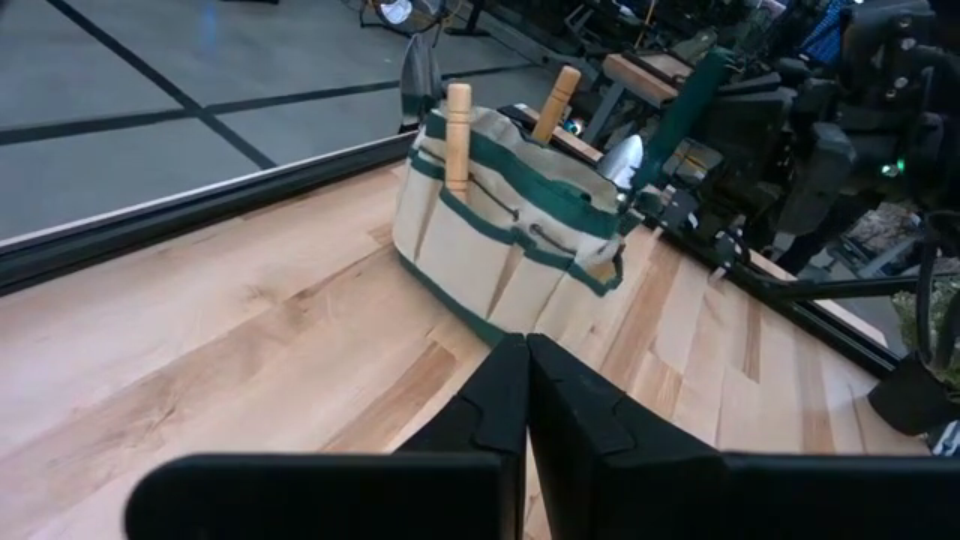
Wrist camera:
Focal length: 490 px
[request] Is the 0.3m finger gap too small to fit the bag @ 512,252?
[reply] no
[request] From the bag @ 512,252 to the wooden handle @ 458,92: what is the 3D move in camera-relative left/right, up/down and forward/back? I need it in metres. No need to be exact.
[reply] 0.04 left, 0.12 up, 0.03 back
